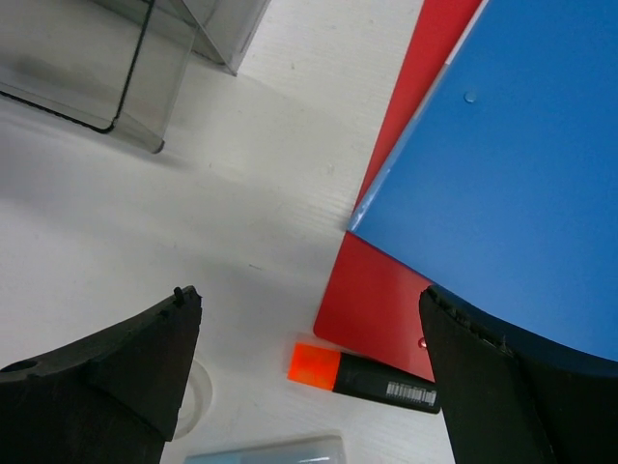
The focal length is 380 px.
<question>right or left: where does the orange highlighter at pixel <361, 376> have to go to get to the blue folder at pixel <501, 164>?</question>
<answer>Right</answer>
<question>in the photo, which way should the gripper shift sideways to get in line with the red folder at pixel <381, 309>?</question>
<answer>Right</answer>
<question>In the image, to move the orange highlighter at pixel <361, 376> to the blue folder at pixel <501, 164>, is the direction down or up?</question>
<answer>Up</answer>
